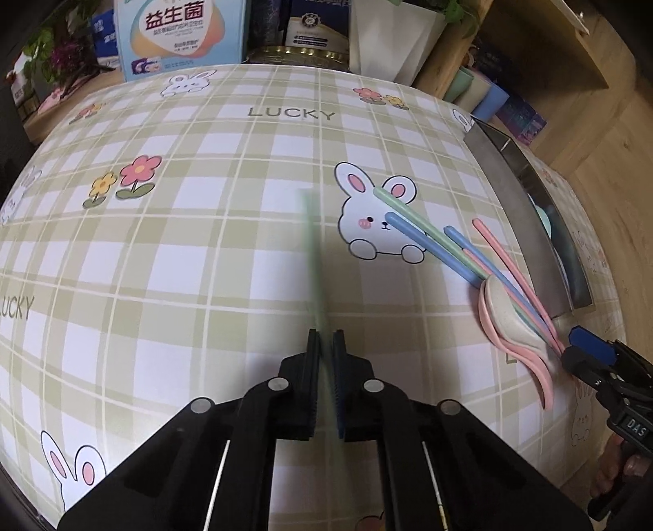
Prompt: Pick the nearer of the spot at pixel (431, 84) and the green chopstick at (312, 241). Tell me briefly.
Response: The green chopstick at (312, 241), by the look of it.

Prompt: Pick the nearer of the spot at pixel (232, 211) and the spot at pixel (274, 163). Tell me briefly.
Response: The spot at pixel (232, 211), by the look of it.

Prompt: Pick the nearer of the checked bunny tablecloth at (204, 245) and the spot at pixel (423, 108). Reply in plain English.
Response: The checked bunny tablecloth at (204, 245), by the look of it.

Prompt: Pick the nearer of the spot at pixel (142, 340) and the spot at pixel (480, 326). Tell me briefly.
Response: The spot at pixel (142, 340), by the look of it.

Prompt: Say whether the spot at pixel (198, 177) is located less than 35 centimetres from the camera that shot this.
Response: Yes.

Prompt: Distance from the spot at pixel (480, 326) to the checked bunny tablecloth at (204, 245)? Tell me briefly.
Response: approx 20.0 centimetres

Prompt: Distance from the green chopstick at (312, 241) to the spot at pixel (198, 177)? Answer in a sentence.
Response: My estimate is 10.4 centimetres.

